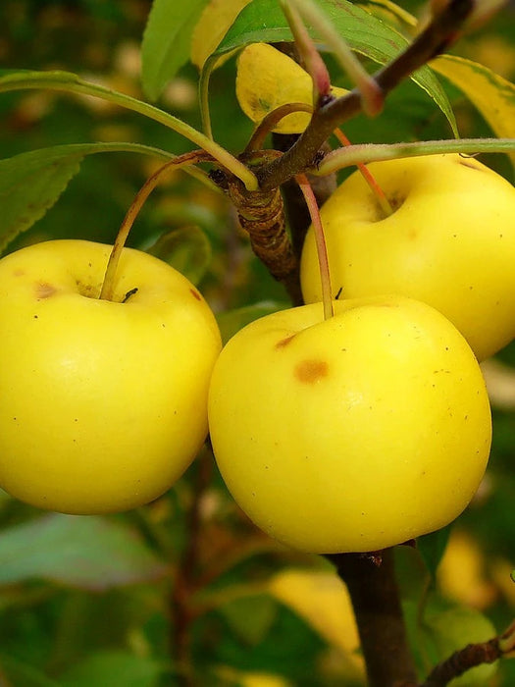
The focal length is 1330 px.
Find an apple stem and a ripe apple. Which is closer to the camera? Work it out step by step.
Apple stem: at (134, 213), depth ≈ 23.8 cm
Ripe apple: at (349, 424), depth ≈ 21.0 cm
Comparison: 21.0 < 23.8
Answer: ripe apple
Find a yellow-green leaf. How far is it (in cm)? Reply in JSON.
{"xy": [274, 86], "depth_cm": 23.0}
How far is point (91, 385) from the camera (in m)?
0.220
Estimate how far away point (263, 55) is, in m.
0.235
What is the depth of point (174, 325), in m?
0.230
